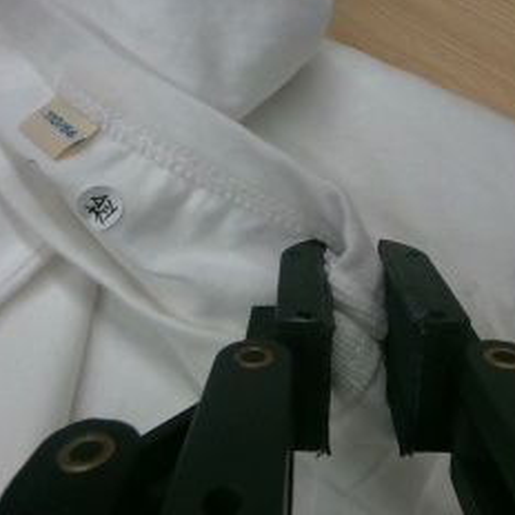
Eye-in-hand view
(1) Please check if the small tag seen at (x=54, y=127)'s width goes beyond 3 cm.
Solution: no
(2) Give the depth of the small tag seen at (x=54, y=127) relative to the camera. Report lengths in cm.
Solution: 9.5 cm from the camera.
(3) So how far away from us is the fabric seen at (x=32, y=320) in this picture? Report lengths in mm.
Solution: Estimated at 118 mm.
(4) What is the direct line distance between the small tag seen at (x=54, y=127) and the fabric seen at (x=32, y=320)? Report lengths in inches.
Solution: About 2.0 in.
